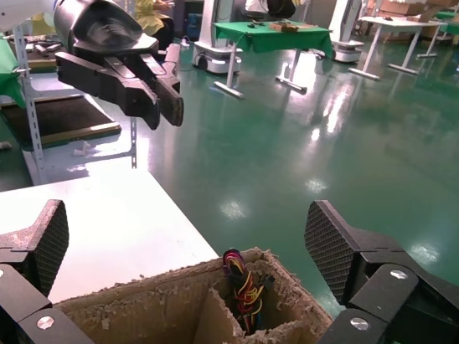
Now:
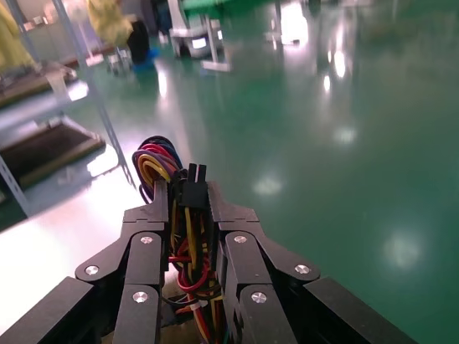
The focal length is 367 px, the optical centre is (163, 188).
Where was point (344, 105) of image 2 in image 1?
[327, 161]
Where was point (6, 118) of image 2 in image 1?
[46, 81]
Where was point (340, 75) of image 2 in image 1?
[329, 132]
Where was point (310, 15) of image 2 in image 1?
[321, 70]
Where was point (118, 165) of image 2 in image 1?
[128, 153]
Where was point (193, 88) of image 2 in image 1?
[199, 100]
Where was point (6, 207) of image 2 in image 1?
[4, 155]
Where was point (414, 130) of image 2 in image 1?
[376, 202]
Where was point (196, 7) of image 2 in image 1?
[228, 29]
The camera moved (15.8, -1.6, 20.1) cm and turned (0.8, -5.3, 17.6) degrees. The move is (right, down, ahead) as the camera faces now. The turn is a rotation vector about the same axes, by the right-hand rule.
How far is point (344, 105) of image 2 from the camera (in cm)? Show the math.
Match in image 1: (327, 161)
Lens distortion: small
Corrected for the turn = (327, 161) rotated by (-0.8, 5.3, -17.6) degrees = (353, 109)
Disparity in x = 353 − 344 = 9 px, too small to triangulate
Depth ≈ 248.0 cm
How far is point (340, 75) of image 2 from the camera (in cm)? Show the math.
Match in image 1: (329, 132)
Lens distortion: small
Corrected for the turn = (329, 132) rotated by (-0.8, 5.3, -17.6) degrees = (345, 80)
Disparity in x = 345 − 340 = 5 px, too small to triangulate
Depth ≈ 290.8 cm
